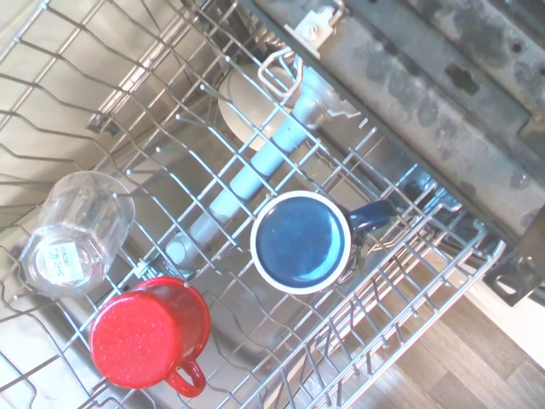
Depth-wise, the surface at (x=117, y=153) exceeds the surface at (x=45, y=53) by 7 inches.
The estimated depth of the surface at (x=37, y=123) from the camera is 19 inches.
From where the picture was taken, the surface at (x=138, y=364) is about 17 inches away.
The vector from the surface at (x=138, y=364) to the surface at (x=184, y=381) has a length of 2 inches.
